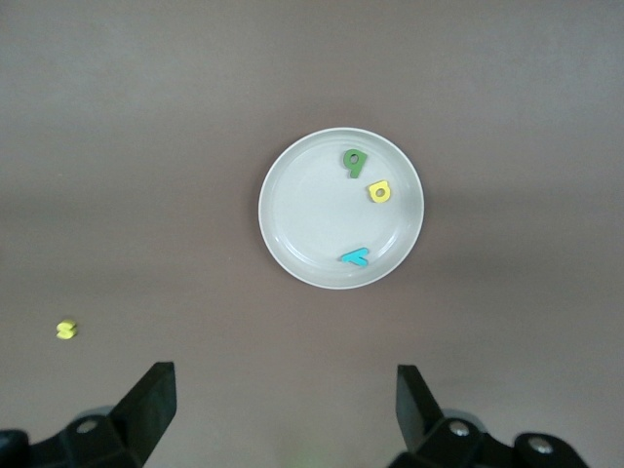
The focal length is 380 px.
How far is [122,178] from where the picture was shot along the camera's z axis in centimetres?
45.8

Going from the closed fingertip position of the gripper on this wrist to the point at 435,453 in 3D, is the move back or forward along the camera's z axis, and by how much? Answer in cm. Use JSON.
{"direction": "back", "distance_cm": 7.0}

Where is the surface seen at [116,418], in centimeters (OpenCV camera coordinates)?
(-6.0, 5.6, 11.3)

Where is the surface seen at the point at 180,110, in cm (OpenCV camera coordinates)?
(-15.6, -14.5, 43.7)

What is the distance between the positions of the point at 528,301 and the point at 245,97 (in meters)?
0.463

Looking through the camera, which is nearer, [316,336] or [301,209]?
[301,209]

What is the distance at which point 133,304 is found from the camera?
0.510 meters

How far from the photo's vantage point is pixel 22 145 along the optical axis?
44.4 centimetres

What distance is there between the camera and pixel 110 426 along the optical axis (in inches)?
4.32

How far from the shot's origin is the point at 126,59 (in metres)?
0.420

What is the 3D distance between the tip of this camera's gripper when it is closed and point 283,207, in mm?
318

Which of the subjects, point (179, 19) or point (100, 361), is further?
point (100, 361)

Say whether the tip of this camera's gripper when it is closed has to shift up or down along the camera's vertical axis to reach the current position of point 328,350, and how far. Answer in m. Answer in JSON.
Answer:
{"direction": "down", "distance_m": 0.104}

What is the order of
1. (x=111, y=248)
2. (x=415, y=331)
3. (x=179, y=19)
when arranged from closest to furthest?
(x=179, y=19) → (x=111, y=248) → (x=415, y=331)

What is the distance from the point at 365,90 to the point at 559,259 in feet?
1.129

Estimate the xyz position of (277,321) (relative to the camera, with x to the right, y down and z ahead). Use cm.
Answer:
(-5.1, 11.8, 52.2)

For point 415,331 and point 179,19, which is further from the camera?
point 415,331

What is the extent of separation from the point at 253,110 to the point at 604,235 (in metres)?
0.480

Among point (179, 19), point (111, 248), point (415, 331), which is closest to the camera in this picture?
point (179, 19)

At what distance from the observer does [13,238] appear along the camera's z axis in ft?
1.566

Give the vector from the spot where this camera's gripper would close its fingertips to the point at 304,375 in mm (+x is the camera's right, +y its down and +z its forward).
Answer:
(-4, 145, 386)

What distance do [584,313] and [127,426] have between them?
607 mm

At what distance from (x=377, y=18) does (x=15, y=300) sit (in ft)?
1.913

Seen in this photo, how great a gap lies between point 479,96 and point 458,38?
0.069 meters

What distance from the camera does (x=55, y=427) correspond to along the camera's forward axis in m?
0.568

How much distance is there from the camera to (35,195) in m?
0.462

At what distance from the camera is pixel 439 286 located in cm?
51.1
